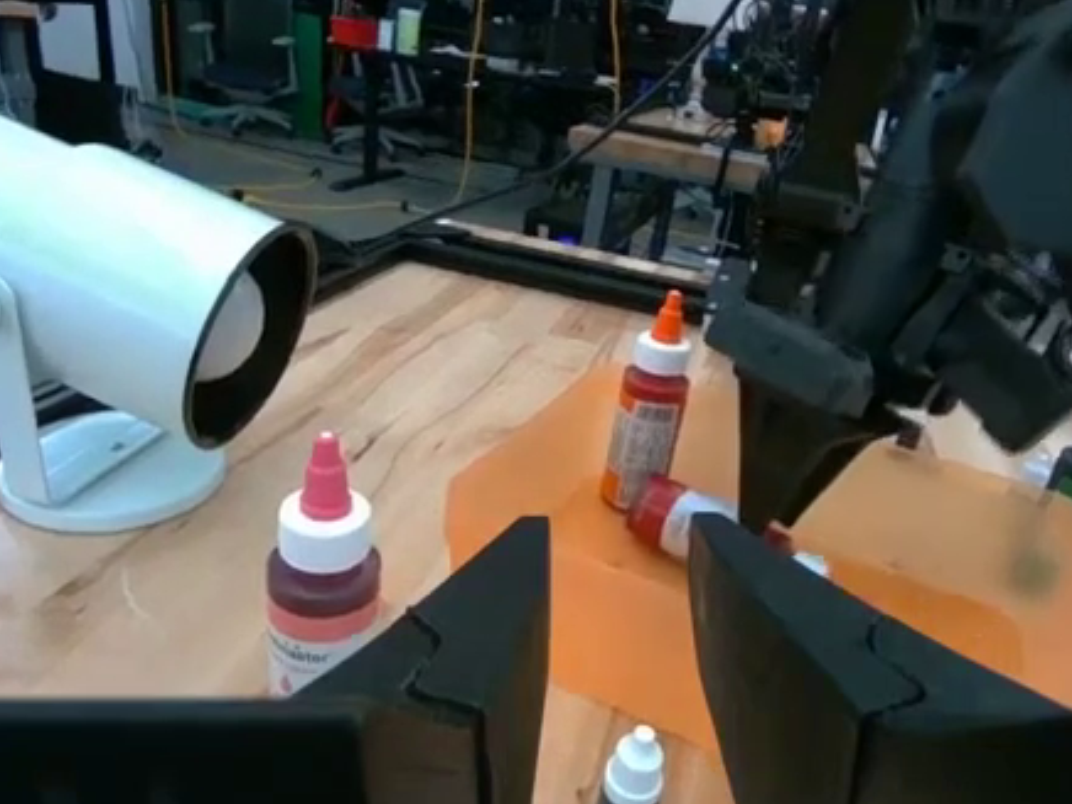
**Question:** how long is the upright orange bottle actually, not in the image
**Answer:** about 12.3 centimeters

**Question:** How wide is the upright orange bottle, for grasping purposes?
**Answer:** about 3.4 centimeters

